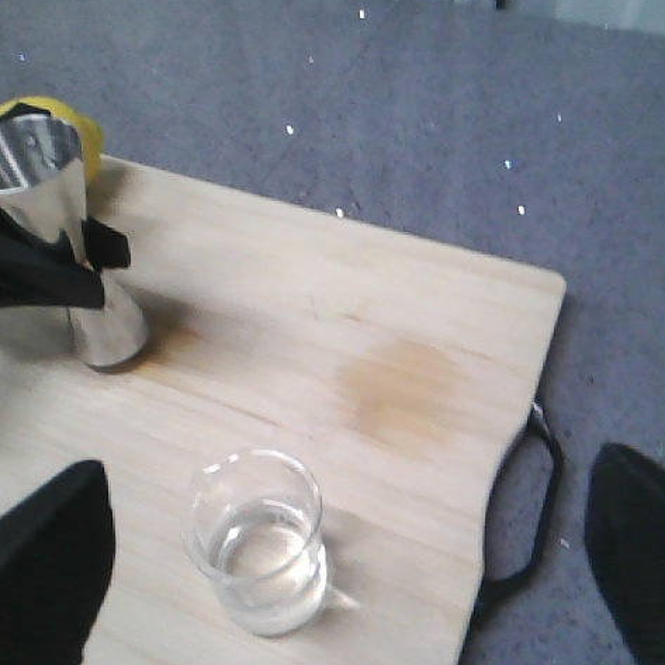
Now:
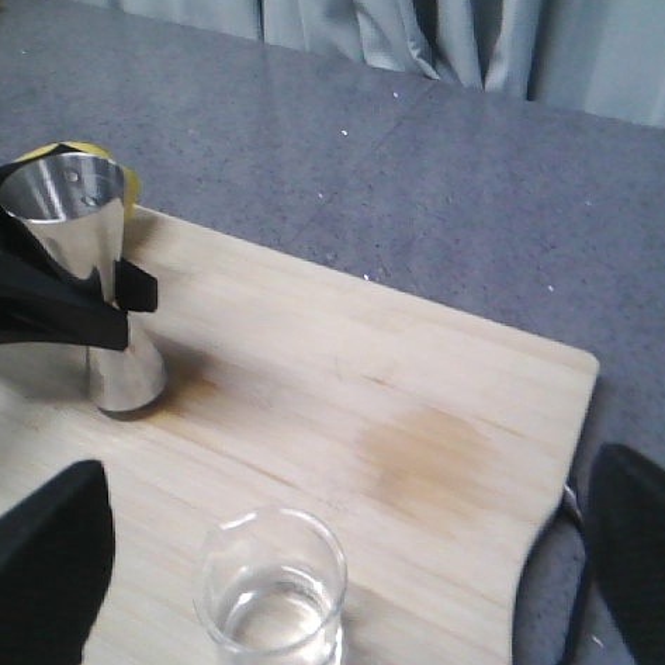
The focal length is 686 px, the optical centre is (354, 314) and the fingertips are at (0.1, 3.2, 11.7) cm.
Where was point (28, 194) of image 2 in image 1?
out of view
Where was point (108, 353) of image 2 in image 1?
[88, 312]
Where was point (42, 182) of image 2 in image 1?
out of view
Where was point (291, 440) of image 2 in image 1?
[272, 381]
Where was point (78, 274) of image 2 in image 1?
[47, 239]
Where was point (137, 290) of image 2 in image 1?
[108, 248]
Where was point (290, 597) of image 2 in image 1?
[276, 526]
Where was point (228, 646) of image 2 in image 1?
[220, 578]
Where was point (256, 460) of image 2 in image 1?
[240, 402]
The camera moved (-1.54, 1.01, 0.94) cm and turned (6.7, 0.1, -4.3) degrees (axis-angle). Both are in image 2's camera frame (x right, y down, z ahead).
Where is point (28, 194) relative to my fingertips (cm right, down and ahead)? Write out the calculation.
Same point in image 1: out of view, so can't triangulate
Depth by eye: about 27.8 cm
Right of the camera: about -13.0 cm
Down from the camera: about -4.8 cm
Offset = (right, down, depth) - fingertips = (-13.0, -4.8, 27.8) - (0.1, 3.2, 11.7) = (-13.1, -8.0, 16.1) cm
Would the fingertips close on that exact spot? no
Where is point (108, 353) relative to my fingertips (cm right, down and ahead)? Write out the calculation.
Same point in image 1: (88, 312)
Lens distortion: small
With the camera's turn undone = (88, 312) rotated by (-6.7, -0.1, 4.3) degrees = (83, 372)
Disparity in x = 83 - 108 = -25 px
Pixels from centre = 83 - 354 = -271 px
Depth = (focal length * move right - pixels from centre * move ahead) / disparity = (686 * (-1.54) - (-271) * 0.94) / (-25) = (-1056.44 - (-254.74)) / (-25) = -801.7 / (-25) = 32.1 cm
Right of the camera = (x - centre x) * depth / focal length = (108 - 354) * 32.1 / 686 = -11.5 cm
Down from the camera = (y - centre y) * depth / focal length = (353 - 314) * 32.1 / 686 = 1.8 cm
Offset = (right, down, depth) - fingertips = (-11.5, 1.8, 32.1) - (0.1, 3.2, 11.7) = (-11.6, -1.4, 20.4) cm
Would the fingertips close on that exact spot? no
